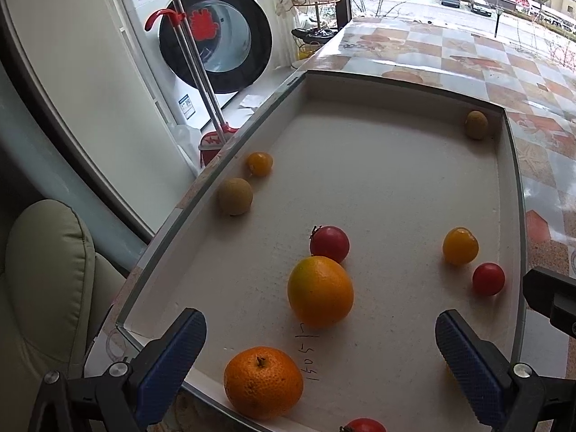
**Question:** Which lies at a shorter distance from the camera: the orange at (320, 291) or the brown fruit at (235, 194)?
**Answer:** the orange

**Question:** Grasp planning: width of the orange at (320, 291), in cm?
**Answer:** 3.2 centimetres

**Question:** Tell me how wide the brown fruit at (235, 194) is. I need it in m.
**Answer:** 0.026 metres

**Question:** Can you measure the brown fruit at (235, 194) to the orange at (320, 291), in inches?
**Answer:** 4.0 inches

